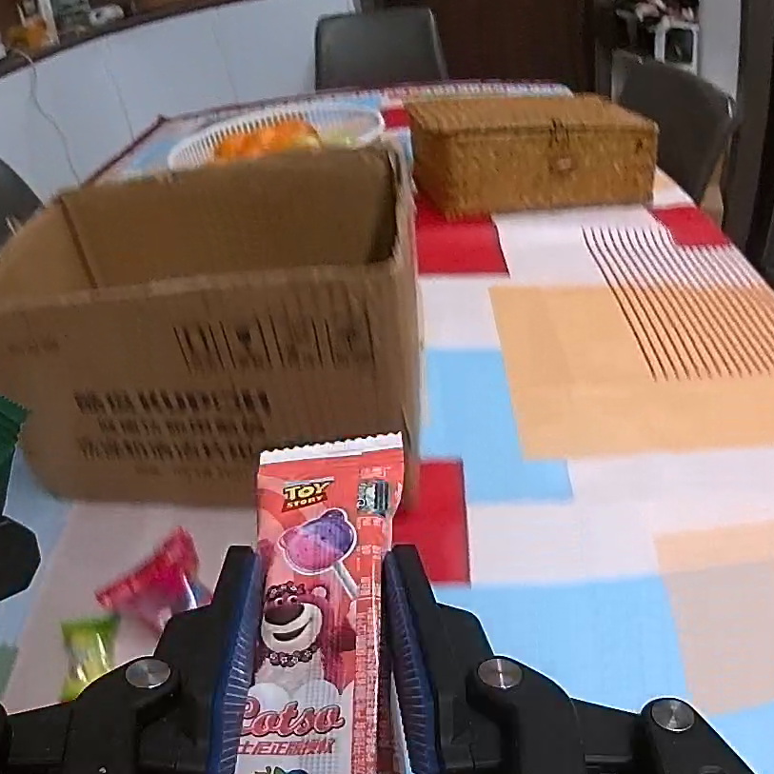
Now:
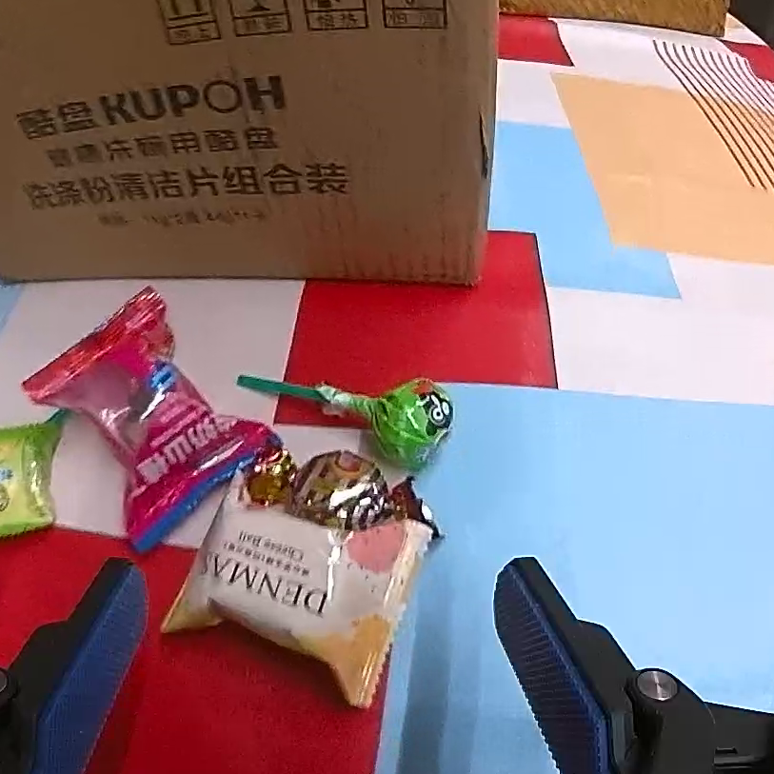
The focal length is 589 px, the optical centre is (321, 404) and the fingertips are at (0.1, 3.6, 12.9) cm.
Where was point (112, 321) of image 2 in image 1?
[157, 551]
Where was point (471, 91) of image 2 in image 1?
[394, 400]
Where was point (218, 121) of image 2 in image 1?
[223, 415]
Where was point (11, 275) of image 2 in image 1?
[62, 494]
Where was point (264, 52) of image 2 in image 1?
[253, 377]
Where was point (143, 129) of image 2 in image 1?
[169, 416]
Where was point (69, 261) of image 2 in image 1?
[112, 491]
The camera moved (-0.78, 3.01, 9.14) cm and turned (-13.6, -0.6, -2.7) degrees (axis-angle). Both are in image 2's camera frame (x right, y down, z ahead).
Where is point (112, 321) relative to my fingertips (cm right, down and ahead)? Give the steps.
Same point in image 1: (157, 551)
Lens distortion: too large to triangulate
Depth ≈ 18.4 cm
Right of the camera ≈ -6.9 cm
Down from the camera ≈ -2.8 cm
Offset = (right, down, depth) - fingertips = (-6.9, -2.8, 18.4) - (0.1, 3.6, 12.9) = (-7.0, -6.4, 5.5) cm
Between the fingers? no
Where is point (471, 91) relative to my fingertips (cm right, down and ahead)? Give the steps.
Same point in image 1: (394, 400)
Lens distortion: too large to triangulate
Depth ≈ 14.6 cm
Right of the camera ≈ 4.3 cm
Down from the camera ≈ -8.9 cm
Offset = (right, down, depth) - fingertips = (4.3, -8.9, 14.6) - (0.1, 3.6, 12.9) = (4.2, -12.5, 1.7) cm
Between the fingers? no
